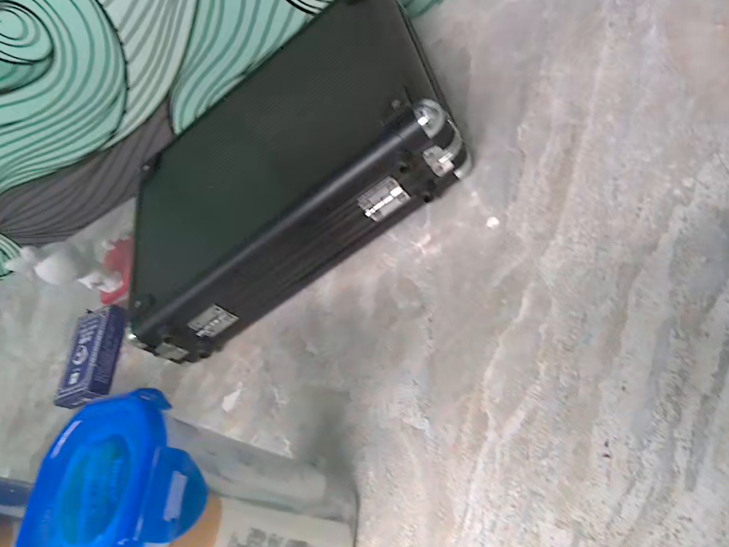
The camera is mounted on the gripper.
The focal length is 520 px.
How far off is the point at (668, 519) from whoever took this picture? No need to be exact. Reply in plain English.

The point at (668, 519) sits 9 in from the camera.

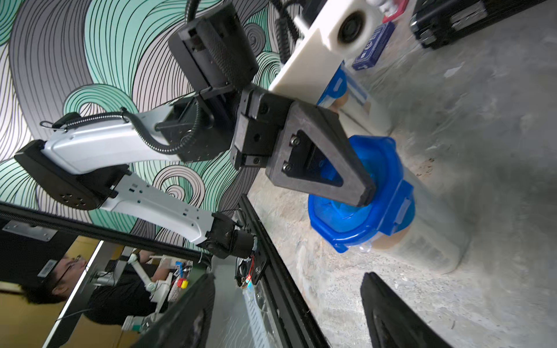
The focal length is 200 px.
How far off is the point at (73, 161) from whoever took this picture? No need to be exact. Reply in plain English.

The point at (73, 161) sits 11 in from the camera.

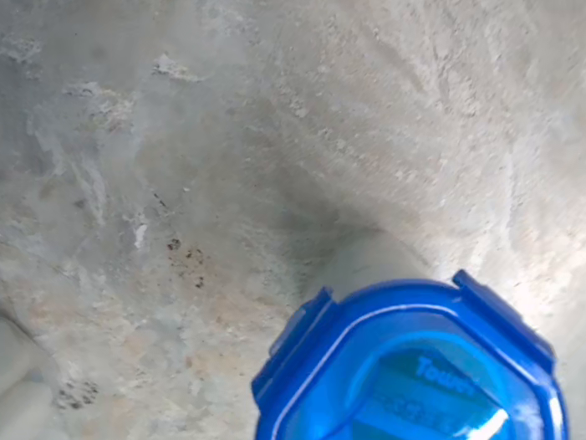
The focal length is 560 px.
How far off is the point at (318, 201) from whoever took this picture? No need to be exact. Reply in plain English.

The point at (318, 201) sits 11 in from the camera.

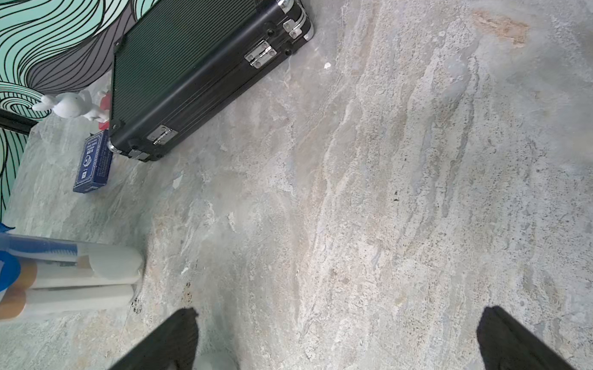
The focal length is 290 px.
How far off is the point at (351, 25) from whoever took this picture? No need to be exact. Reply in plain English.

The point at (351, 25) sits 12 in from the camera.

